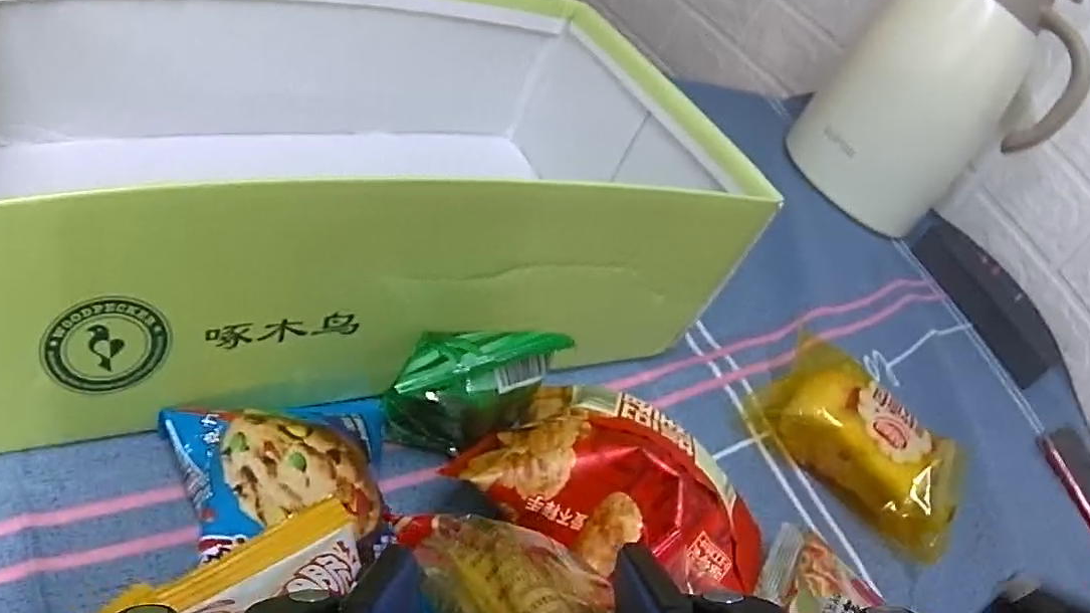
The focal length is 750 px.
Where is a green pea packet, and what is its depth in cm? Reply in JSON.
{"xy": [460, 389], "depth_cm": 22.2}
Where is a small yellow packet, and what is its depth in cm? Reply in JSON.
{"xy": [840, 425], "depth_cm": 29.4}
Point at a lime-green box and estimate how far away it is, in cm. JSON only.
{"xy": [187, 207], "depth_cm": 15.3}
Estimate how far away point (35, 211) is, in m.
0.13
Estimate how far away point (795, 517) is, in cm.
29.6
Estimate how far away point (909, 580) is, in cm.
29.8
